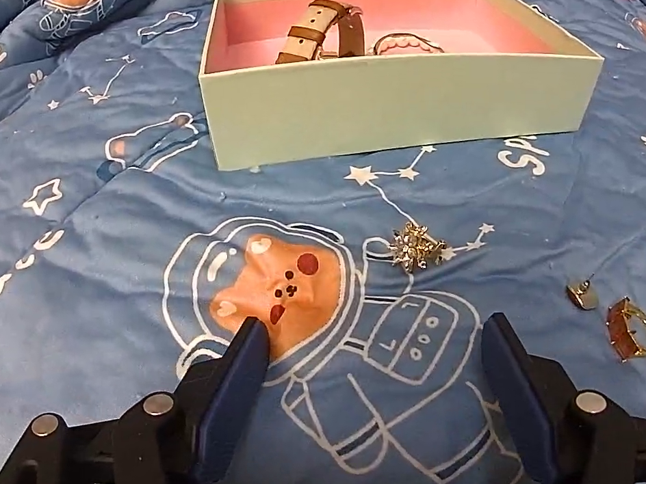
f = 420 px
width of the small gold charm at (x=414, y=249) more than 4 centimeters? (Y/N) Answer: N.
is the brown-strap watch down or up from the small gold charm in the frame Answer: up
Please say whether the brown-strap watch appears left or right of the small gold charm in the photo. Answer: left
